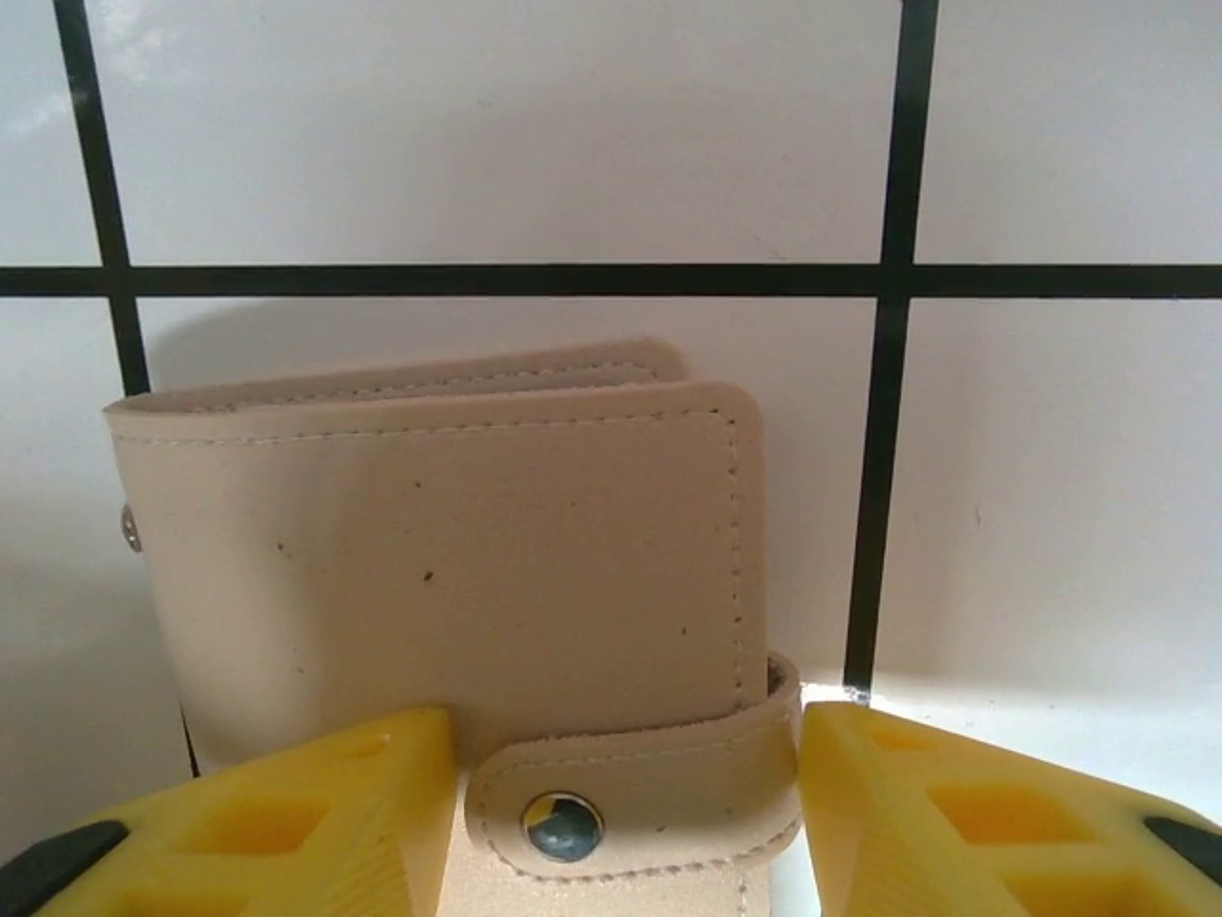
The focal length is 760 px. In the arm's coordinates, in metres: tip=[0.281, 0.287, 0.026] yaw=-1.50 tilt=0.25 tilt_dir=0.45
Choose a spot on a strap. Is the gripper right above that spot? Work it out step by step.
Strap: pixel (640, 765)
Where the gripper would land: (627, 745)
Gap right in the image ≈ 0.002 m
Gap up in the image ≈ 0.002 m
Image right, in the arm's axes = (cos(yaw), sin(yaw)) = (cos(-1.50), sin(-1.50)) = (0.071, -0.997)
Image up, in the arm's axes = (-sin(yaw), cos(yaw)) = (0.997, 0.071)
Move = gap right × image right + gap up × image up = 0.002 × (0.071, -0.997) + 0.002 × (0.997, 0.071) = (0.002, -0.002) m
New position = tip + move = (0.281, 0.287) + (0.002, -0.002) = (0.283, 0.285) m
Length of the move = √(0.002² + (-0.002)²) = 0.003 m
Lined up (within 0.02 m)? 0.003 < 0.02, so yes
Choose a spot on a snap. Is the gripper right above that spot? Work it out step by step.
Snap: pixel (558, 824)
Where the gripper would land: (627, 745)
Gap right in the image ≈ -0.007 m
Gap up in the image ≈ -0.005 m
Image right, in the arm's axes = (cos(yaw), sin(yaw)) = (cos(-1.50), sin(-1.50)) = (0.071, -0.997)
Image up, in the arm's axes = (-sin(yaw), cos(yaw)) = (0.997, 0.071)
Move = gap right × image right + gap up × image up = -0.007 × (0.071, -0.997) + (-0.005) × (0.997, 0.071) = (-0.005, 0.007) m
New position = tip + move = (0.281, 0.287) + (-0.005, 0.007) = (0.276, 0.294) m
Length of the move = √((-0.005)² + 0.007²) = 0.009 m
Lined up (within 0.02 m)? 0.009 < 0.02, so yes
